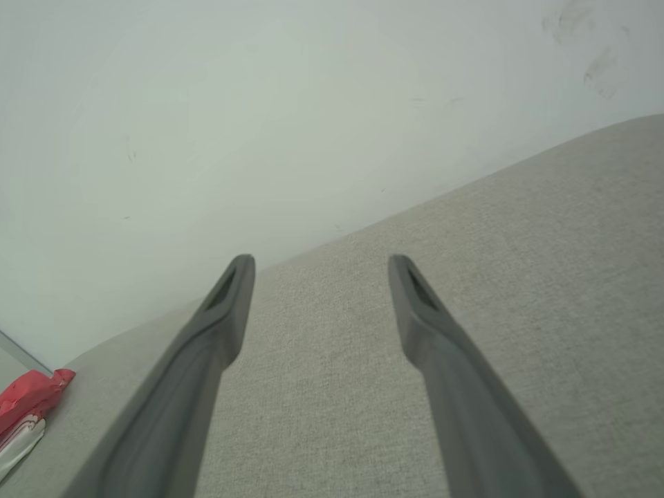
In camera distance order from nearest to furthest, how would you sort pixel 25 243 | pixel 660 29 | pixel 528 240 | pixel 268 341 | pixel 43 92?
pixel 528 240
pixel 268 341
pixel 660 29
pixel 43 92
pixel 25 243

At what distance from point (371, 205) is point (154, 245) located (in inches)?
18.17

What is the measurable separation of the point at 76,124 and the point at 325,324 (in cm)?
60.3

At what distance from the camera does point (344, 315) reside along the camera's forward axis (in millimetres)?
326

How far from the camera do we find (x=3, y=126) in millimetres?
585

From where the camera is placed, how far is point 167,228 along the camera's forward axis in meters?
0.677

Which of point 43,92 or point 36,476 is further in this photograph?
point 43,92

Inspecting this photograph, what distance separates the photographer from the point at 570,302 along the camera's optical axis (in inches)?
9.15

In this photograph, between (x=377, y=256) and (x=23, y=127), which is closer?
(x=377, y=256)

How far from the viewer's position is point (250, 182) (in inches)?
24.39

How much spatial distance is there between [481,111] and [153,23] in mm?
534

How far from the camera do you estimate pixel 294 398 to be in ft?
0.891

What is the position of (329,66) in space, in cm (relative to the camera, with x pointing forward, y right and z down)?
(51.9, -0.4, -28.6)

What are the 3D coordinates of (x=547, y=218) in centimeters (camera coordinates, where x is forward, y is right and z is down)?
(31.0, 19.6, -2.8)

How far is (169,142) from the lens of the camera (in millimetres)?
590

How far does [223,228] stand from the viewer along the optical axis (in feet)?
2.200

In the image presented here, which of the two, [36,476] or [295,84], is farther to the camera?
[295,84]

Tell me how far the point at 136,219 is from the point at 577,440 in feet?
2.432

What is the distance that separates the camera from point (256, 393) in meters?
0.296

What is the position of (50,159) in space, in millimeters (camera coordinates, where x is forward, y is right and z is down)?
(614, -546, -174)

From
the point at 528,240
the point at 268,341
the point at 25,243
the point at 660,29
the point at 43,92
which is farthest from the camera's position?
the point at 25,243

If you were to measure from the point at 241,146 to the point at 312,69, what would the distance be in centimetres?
17.7

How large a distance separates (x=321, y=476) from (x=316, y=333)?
0.417ft
